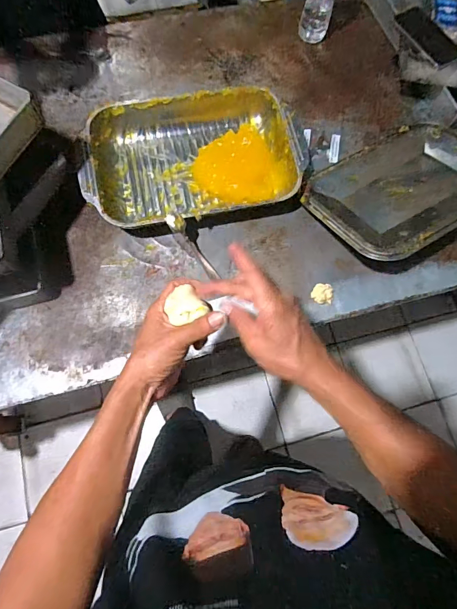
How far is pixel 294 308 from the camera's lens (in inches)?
15.62

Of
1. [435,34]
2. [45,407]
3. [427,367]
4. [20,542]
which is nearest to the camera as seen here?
[20,542]

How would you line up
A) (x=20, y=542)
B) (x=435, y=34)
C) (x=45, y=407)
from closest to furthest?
(x=20, y=542) → (x=435, y=34) → (x=45, y=407)

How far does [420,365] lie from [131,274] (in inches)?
46.44

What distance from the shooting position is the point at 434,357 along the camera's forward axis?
1.624 m

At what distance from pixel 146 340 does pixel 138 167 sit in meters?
0.503

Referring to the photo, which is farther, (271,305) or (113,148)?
(113,148)

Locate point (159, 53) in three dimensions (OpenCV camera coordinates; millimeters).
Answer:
(-164, -592, 891)

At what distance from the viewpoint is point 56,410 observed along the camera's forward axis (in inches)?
48.46

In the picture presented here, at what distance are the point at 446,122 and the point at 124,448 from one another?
91.7cm

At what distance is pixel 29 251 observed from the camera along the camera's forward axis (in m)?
0.667

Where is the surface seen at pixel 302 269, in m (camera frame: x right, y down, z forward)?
(0.149, -0.070, 0.753)

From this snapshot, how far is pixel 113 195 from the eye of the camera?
30.25 inches

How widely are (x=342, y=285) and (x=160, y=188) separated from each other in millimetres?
421

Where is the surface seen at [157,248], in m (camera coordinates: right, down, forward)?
(-0.141, -0.110, 0.748)

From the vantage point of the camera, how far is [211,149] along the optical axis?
0.763 meters

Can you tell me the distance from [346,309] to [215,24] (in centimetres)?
77.1

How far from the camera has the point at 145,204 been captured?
0.773 m

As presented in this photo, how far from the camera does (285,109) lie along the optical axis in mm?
775

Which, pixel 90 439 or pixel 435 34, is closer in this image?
pixel 90 439

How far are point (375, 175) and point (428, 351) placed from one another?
1140mm

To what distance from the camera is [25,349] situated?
67.8 cm
